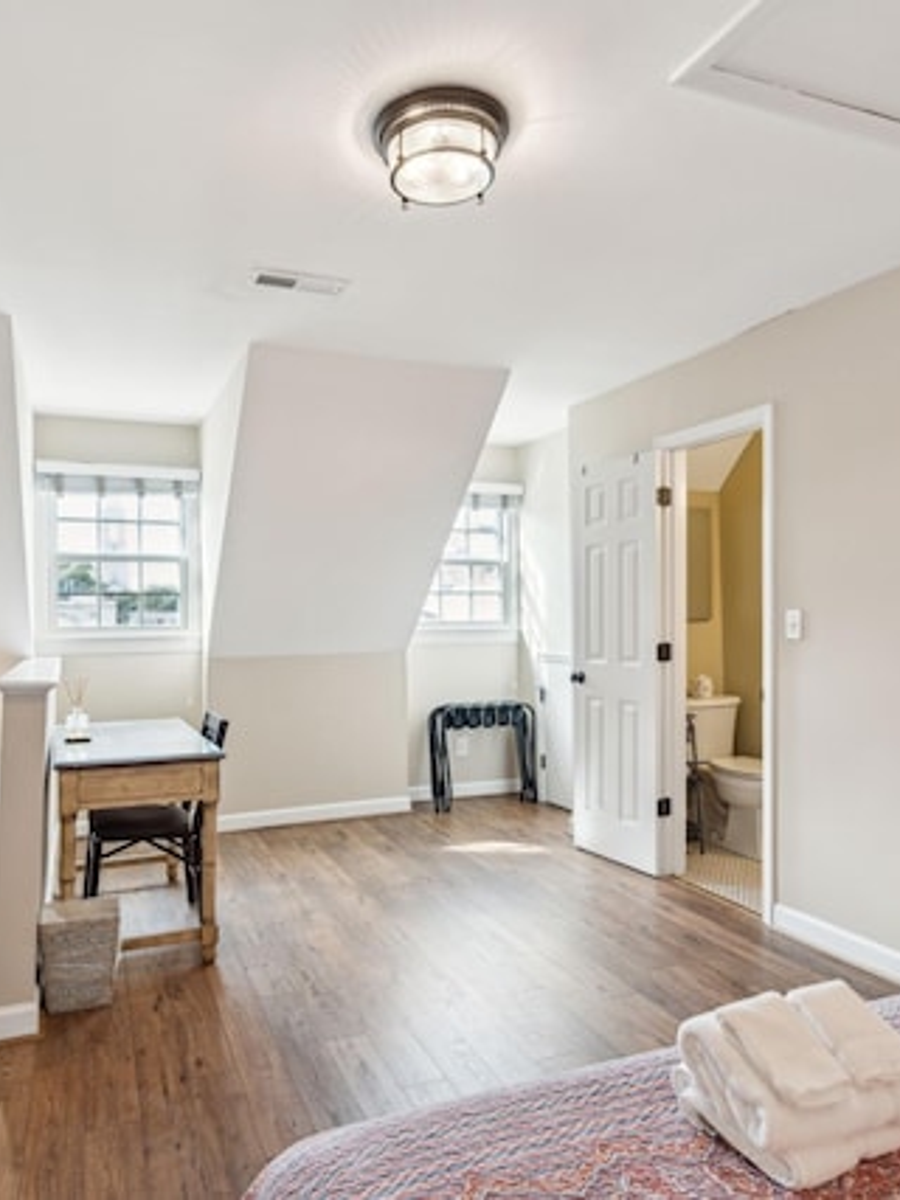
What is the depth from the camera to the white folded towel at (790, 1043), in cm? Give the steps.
Edges: (745, 999), (829, 1105)
Actual size parallel to the image plane ~ 18.1 cm
Size in pixels = sqrt((829 - 745)**2 + (1105 - 999)**2) = 135 px
Focal length ~ 820 px
Distance from the camera = focal length * actual size / size in pixels = 820 * 18.1 / 135 = 109.9 cm
